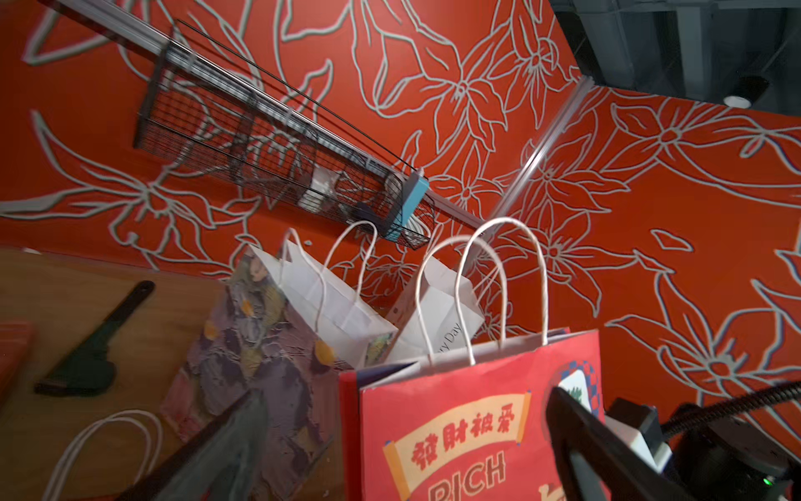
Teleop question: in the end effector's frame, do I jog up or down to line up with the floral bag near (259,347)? down
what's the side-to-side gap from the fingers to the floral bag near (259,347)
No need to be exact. 170 mm left
